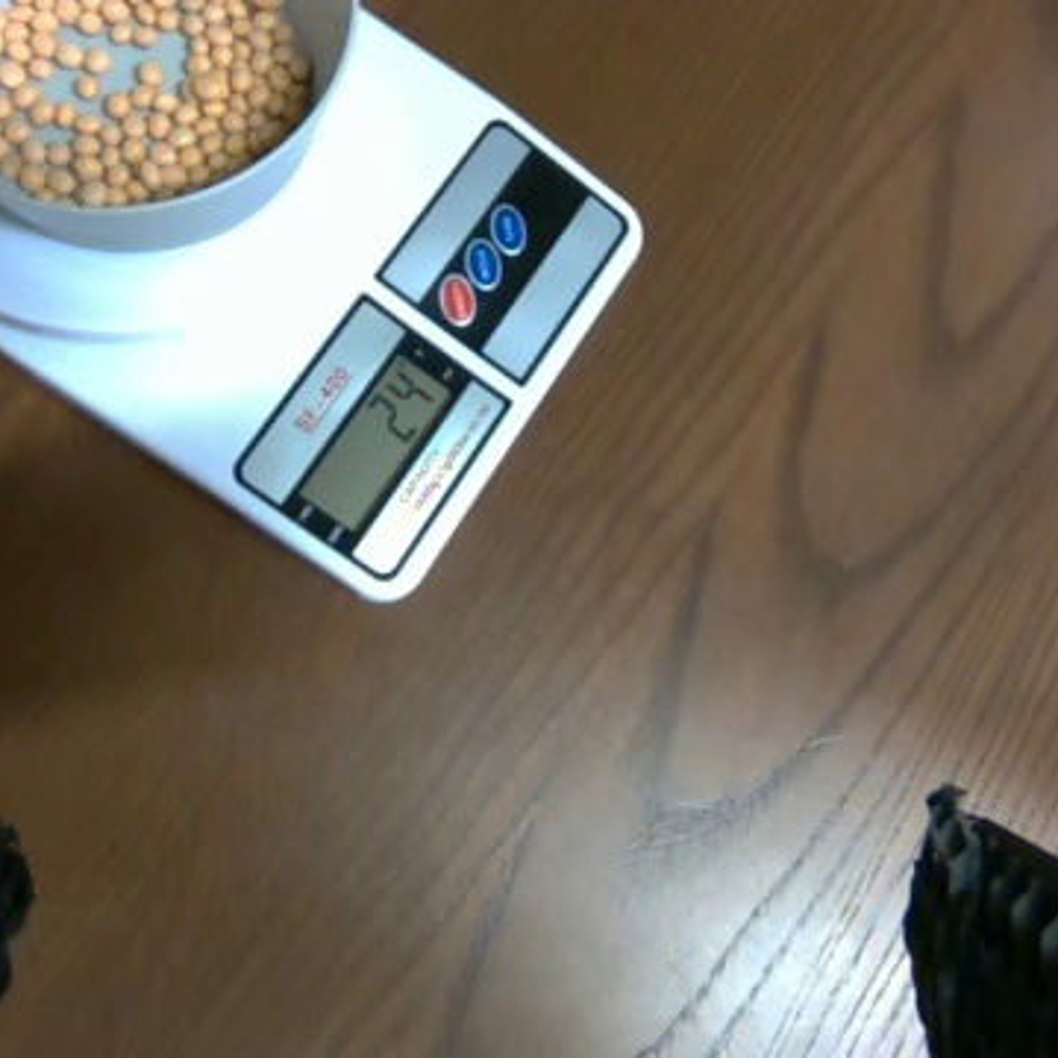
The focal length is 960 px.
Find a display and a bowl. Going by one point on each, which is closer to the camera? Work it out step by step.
Display: pixel (392, 421), depth ~ 28.1 cm
Bowl: pixel (168, 221), depth ~ 22.7 cm
Compare the depths: 22.7 < 28.1
Answer: bowl
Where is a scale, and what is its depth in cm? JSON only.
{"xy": [321, 354], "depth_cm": 27.8}
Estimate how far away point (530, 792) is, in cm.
28.6
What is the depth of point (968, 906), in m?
0.090
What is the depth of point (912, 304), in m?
0.334
